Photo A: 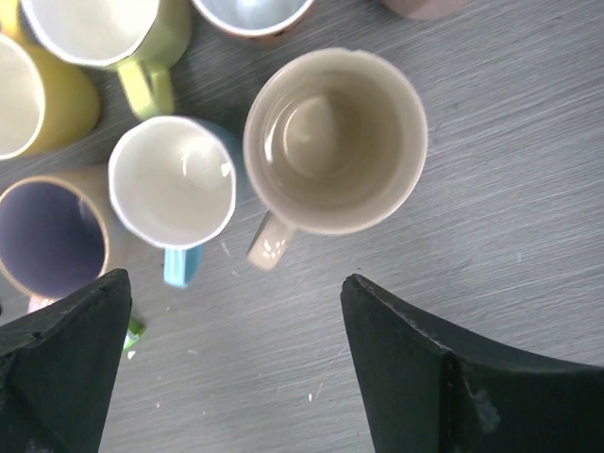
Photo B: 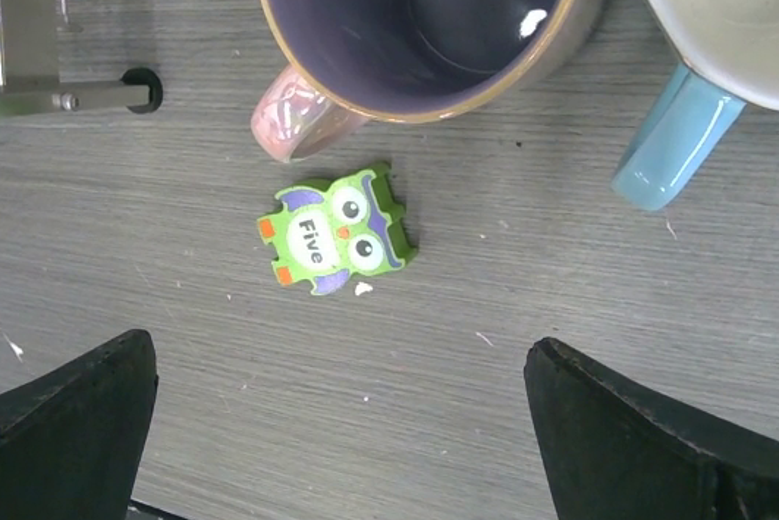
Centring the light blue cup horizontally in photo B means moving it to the left.
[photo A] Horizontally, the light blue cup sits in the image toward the left.
